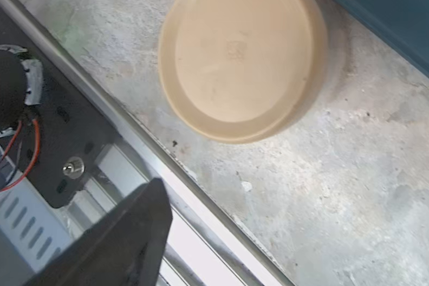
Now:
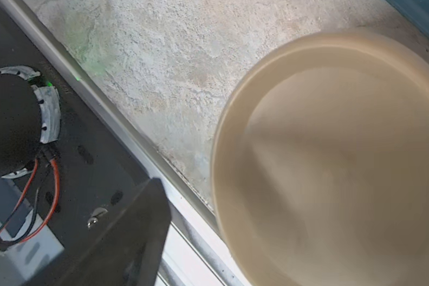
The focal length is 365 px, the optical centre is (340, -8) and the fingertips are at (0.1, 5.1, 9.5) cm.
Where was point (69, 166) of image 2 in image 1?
[48, 124]
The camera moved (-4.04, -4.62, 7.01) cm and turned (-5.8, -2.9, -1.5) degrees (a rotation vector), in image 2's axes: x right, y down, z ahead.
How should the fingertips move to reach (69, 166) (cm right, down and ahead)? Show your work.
In image 1: (48, 124)
Lens distortion: small
Without the rotation = (48, 124) rotated by (5.8, 2.9, 1.5) degrees = (82, 73)
Disparity in y = 73 - 166 = -93 px
Pixels from centre = 73 - (-8) = 81 px
Depth = (focal length * move down - pixels from centre * move ahead) / disparity = (365 * (-4.62) - 81 * 7.01) / (-93) = (-1686.3 - 567.81) / (-93) = -2254.11 / (-93) = 24.2 cm
Right of the camera ~ -18.0 cm
Down from the camera ~ 10.7 cm
From the fingertips = (right, down, depth) - fingertips = (-18.0, 10.7, 24.2) - (0.1, 5.1, 9.5) = (-18.1, 5.6, 14.7) cm
Between the fingers? no
